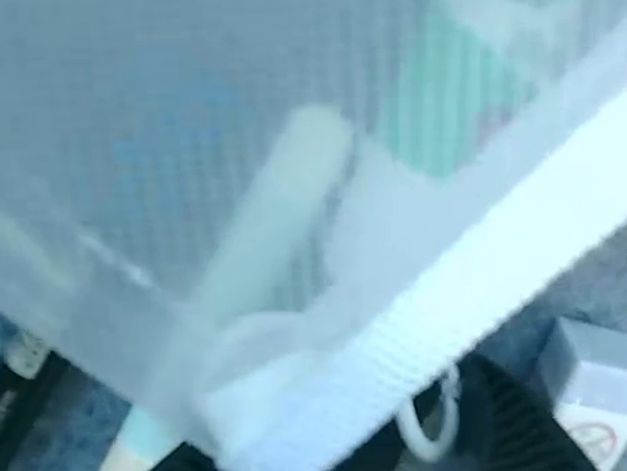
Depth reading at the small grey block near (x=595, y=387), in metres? approx. 0.099 meters
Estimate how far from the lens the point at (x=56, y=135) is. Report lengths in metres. approx. 0.099 meters
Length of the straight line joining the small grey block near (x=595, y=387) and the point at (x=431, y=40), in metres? approx. 0.063 meters
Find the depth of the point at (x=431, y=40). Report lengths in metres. approx. 0.091 meters
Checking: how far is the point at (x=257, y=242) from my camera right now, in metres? approx. 0.106 meters
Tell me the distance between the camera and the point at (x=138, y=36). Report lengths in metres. approx. 0.093 meters
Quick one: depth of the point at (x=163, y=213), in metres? approx. 0.104 meters
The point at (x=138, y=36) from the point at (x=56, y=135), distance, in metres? approx. 0.020 meters
